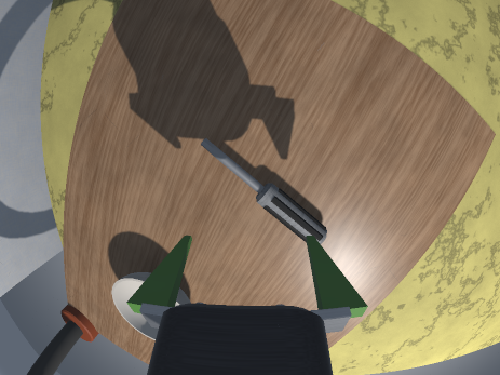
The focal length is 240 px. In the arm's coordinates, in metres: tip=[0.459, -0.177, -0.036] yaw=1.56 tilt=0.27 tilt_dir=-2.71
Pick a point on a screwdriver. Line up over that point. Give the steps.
Screwdriver: at (274, 200)
Spot straight below the gripper: (259, 206)
Error right in the image: about 0.016 m
Error up in the image: about 0.014 m
Image right, in the arm's axes = (cos(yaw), sin(yaw)) = (cos(1.56), sin(1.56)) = (0.011, 1.000)
Image up, in the arm's axes = (-sin(yaw), cos(yaw)) = (-1.000, 0.011)
Move = error right * image right + error up * image up = 0.016 * (0.011, 1.000) + 0.014 * (-1.000, 0.011) = (-0.014, 0.016) m
New position = tip + move = (0.459, -0.177) + (-0.014, 0.016) = (0.445, -0.161) m
Distance to move = sqrt((-0.014)^2 + 0.016^2) = 0.021 m
Lined up already (within 0.02 m)? 0.021 >= 0.02, so no
